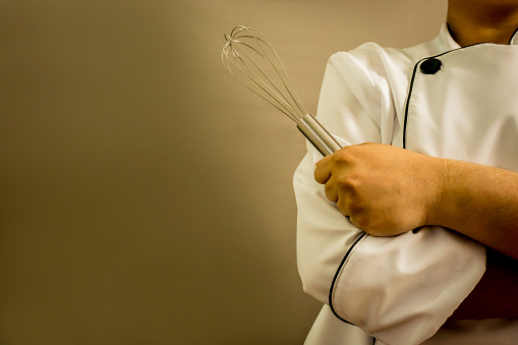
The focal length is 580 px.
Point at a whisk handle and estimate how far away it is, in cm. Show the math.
Location: (318, 135)
Endpoints: (300, 118), (334, 152)
Apparent size = √((334 - 300)² + (152 - 118)²) = 48 px
True size ≈ 4.8 cm
Depth = focal length · true size / apparent size = 580 · 4.8 / 48 = 58.0 cm
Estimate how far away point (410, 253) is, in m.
0.528
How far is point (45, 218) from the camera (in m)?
0.809
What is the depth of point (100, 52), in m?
0.856
